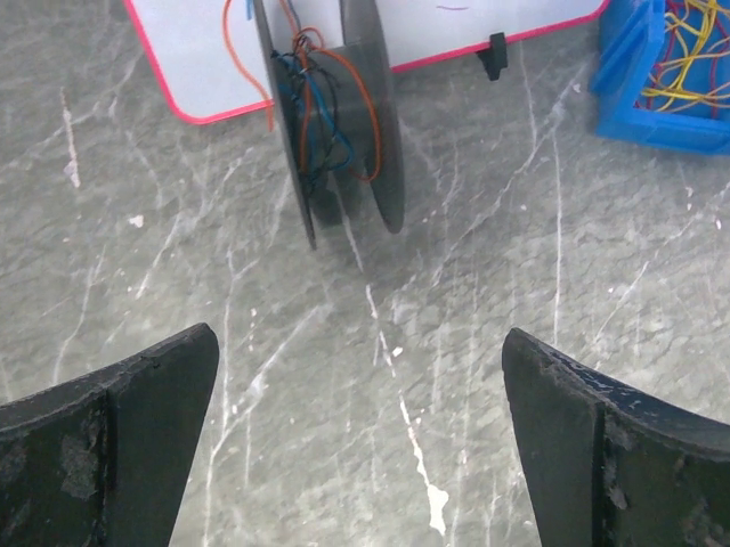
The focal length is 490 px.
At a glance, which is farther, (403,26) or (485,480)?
(403,26)

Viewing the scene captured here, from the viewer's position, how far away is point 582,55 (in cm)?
49.0

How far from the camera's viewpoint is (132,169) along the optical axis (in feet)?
1.499

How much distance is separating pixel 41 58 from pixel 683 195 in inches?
24.87

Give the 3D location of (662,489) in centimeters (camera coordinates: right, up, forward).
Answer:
(4.0, -2.9, 6.4)

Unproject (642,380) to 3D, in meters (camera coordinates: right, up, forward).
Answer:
(0.244, -0.094, 0.422)

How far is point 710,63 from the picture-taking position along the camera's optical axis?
48.0 cm

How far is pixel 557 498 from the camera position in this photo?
0.335 ft

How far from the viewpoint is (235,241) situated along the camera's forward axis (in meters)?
0.444

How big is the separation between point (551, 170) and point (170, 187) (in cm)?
35.5

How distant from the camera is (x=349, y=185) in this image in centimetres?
45.7

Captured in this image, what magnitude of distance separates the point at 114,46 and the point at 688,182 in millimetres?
572

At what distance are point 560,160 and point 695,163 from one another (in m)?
0.134

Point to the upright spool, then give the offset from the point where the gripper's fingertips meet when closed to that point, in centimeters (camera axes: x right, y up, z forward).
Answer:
[381,148], offset (1.3, 10.4, 18.8)

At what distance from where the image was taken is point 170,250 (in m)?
0.441

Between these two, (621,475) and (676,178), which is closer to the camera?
(621,475)

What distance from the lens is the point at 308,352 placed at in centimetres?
42.4

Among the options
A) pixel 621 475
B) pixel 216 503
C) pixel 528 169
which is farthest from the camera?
pixel 528 169
